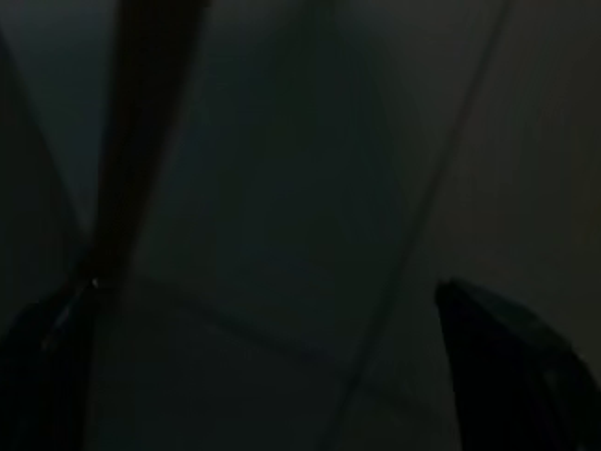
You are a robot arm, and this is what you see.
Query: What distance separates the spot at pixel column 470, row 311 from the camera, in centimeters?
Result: About 10.3 centimeters.
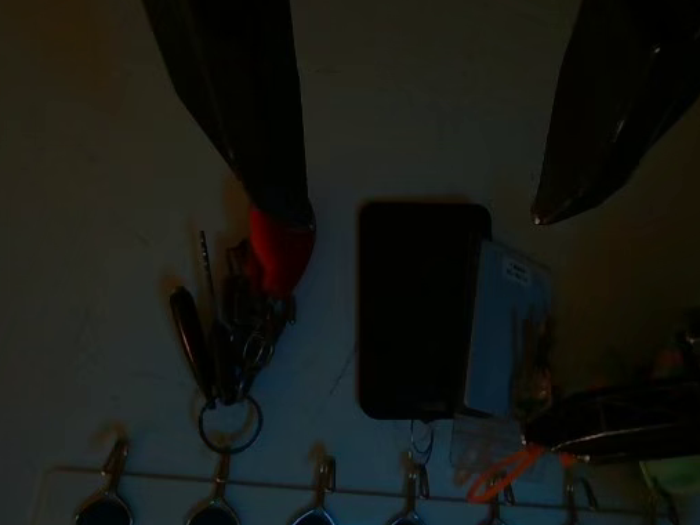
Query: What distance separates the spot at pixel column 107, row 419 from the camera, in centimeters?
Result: About 24.9 centimeters.
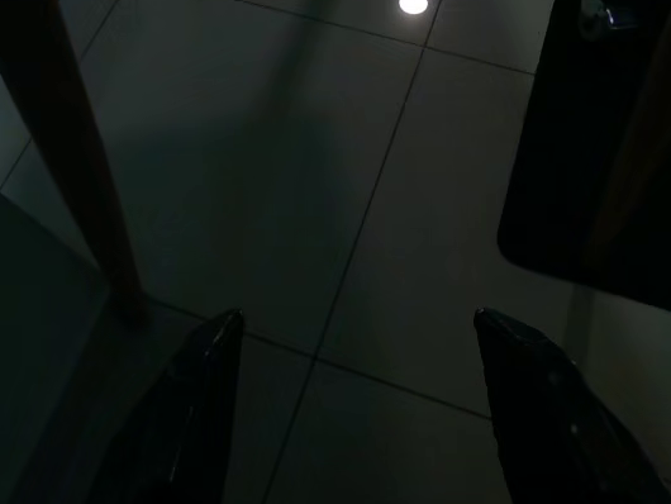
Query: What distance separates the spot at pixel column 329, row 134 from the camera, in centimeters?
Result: About 83.7 centimeters.
